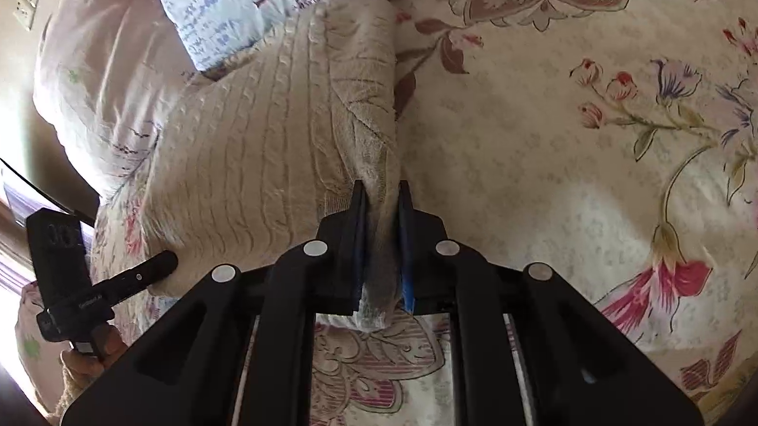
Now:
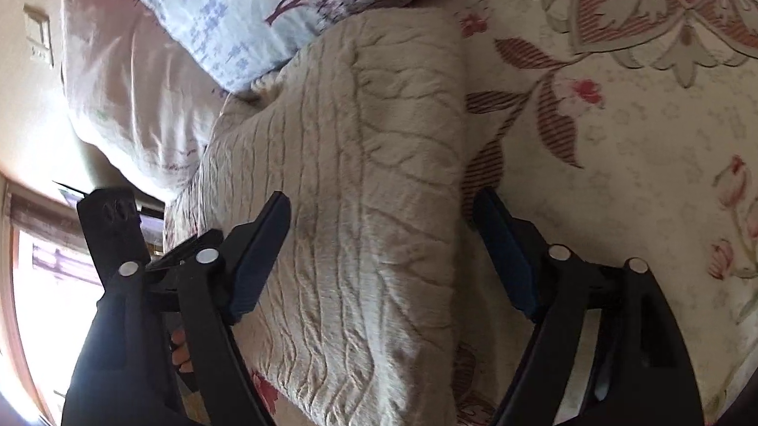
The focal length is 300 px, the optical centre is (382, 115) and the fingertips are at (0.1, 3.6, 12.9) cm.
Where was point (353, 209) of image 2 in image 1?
[323, 86]
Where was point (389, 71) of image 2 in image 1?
[348, 22]
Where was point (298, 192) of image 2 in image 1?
[270, 97]
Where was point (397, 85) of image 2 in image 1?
[353, 28]
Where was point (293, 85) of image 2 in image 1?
[270, 46]
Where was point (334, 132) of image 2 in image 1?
[306, 54]
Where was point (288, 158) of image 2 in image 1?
[263, 82]
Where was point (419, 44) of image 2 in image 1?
[369, 8]
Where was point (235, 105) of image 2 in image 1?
[203, 80]
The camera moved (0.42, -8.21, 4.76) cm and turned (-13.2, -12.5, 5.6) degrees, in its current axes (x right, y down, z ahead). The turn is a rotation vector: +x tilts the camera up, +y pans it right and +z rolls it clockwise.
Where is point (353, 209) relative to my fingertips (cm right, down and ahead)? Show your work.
Same point in image 1: (323, 86)
Lens distortion: small
With the camera's turn undone = (323, 86) rotated by (13.2, 12.5, -5.6) degrees = (382, 17)
Parallax in y = 17 - 209 = -192 px
Pixels from centre = 17 - 115 = -98 px
Depth = (focal length * move down - pixels from centre * move ahead) / parallax = (300 * (-8.21) - (-98) * 4.76) / (-192) = (-2463 - (-466.48)) / (-192) = -1996.52 / (-192) = 10.4 cm
Right of the camera = (x - centre x) * depth / focal length = (353 - 382) * 10.4 / 300 = -1.0 cm
Down from the camera = (y - centre y) * depth / focal length = (209 - 115) * 10.4 / 300 = 3.3 cm
Offset = (right, down, depth) - fingertips = (-1.0, 3.3, 10.4) - (0.1, 3.6, 12.9) = (-1.1, -0.3, -2.5) cm
Between the fingers? yes
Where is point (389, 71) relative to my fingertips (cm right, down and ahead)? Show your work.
Same point in image 1: (348, 22)
Lens distortion: small
With the camera's turn undone = (348, 22) rotated by (13.2, 12.5, -5.6) degrees = (400, -60)
Parallax in y = -60 - 71 = -131 px
Pixels from centre = -60 - 115 = -175 px
Depth = (focal length * move down - pixels from centre * move ahead) / parallax = (300 * (-8.21) - (-175) * 4.76) / (-131) = (-2463 - (-833)) / (-131) = -1630 / (-131) = 12.4 cm
Right of the camera = (x - centre x) * depth / focal length = (389 - 382) * 12.4 / 300 = 0.3 cm
Down from the camera = (y - centre y) * depth / focal length = (71 - 115) * 12.4 / 300 = -1.8 cm
Offset = (right, down, depth) - fingertips = (0.3, -1.8, 12.4) - (0.1, 3.6, 12.9) = (0.2, -5.4, -0.5) cm
Between the fingers? no
